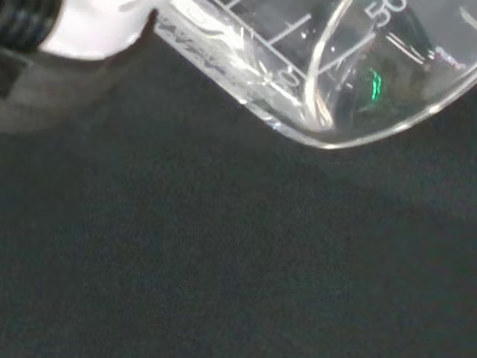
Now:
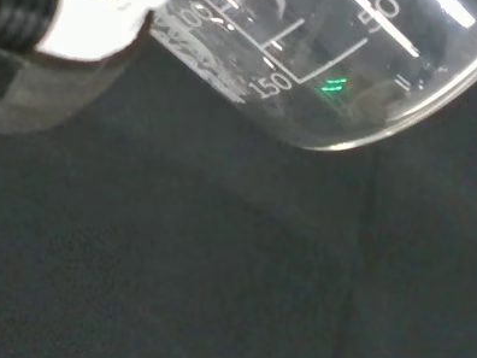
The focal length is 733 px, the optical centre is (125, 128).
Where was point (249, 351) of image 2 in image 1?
out of view
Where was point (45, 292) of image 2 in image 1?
[191, 329]
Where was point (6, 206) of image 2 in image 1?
[134, 239]
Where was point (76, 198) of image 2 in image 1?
[212, 223]
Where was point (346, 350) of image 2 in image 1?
out of view
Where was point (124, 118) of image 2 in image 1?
[256, 131]
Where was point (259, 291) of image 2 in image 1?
[470, 312]
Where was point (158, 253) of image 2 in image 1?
[324, 276]
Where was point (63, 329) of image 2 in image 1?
out of view
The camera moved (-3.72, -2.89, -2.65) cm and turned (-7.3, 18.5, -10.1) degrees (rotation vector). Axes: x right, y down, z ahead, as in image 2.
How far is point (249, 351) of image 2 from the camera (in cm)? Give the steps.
Match in image 1: out of view, so can't triangulate
Estimated depth: about 31.8 cm
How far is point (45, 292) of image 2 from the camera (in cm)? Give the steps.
Match in image 1: (191, 329)
Lens distortion: small
Without the rotation = (191, 329) rotated by (7.3, -18.5, 10.1) degrees = (-75, 223)
Parallax in x = -75 - 45 = -120 px
Pixels from centre = -75 - 125 = -200 px
Depth = (focal length * move right - pixels from centre * move ahead) / parallax = (733 * (-3.72) - (-200) * (-2.65)) / (-120) = (-2726.76 - 530) / (-120) = -3256.76 / (-120) = 27.1 cm
